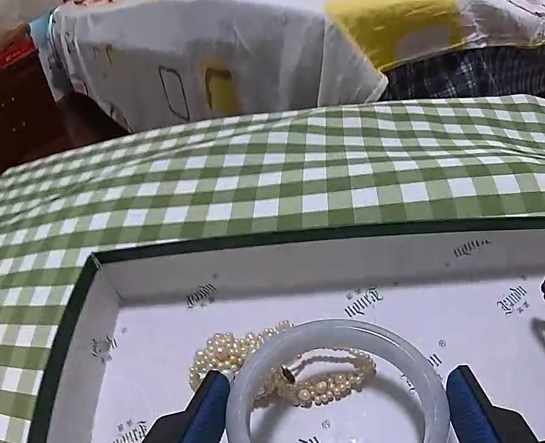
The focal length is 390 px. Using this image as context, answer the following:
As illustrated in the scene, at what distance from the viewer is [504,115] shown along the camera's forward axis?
0.307 meters

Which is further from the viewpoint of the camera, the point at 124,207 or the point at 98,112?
the point at 98,112

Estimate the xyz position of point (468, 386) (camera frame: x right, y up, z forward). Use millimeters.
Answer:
(53, -45, 90)

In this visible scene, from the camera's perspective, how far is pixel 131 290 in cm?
18.5

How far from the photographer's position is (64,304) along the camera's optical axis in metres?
0.204

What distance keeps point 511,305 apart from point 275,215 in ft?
0.447

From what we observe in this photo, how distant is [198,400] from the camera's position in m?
0.099

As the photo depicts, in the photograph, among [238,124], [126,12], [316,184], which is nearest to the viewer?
[316,184]

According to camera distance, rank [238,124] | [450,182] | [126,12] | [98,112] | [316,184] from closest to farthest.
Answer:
[450,182], [316,184], [238,124], [126,12], [98,112]

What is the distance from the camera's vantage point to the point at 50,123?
1707 mm

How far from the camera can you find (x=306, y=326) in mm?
126

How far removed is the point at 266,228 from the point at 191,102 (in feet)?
1.643

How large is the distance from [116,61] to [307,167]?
88.6cm

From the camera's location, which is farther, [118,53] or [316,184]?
[118,53]

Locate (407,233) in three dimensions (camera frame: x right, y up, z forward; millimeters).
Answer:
(56, -4, 155)

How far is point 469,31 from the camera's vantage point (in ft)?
1.460

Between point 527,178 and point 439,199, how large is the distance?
61 mm

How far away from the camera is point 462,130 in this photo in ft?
0.965

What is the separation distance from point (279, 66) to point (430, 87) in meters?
0.199

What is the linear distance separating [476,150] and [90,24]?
1264 millimetres

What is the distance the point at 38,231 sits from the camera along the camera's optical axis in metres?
0.262

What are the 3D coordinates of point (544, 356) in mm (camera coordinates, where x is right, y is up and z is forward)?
(115, -55, 129)
